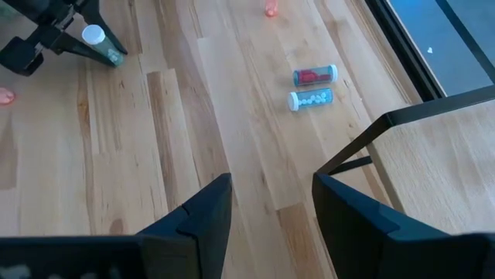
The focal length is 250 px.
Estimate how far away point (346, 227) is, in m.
0.07
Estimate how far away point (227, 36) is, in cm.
41.9
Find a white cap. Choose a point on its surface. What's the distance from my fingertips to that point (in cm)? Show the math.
Where the fingertips would meet: at (277, 182), depth ≈ 10.9 cm
White cap: at (93, 33), depth ≈ 33.0 cm
Ahead = object depth − fingertip depth = 33.0 − 10.9 = 22.1 cm
Right of the fingertips ≈ -22.2 cm
Down from the fingertips ≈ -15.9 cm
Straight-line distance = √(ahead² + right² + down²) = √(22.1² + (-22.2)² + (-15.9)²) = 35.1 cm
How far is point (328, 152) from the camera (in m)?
0.36
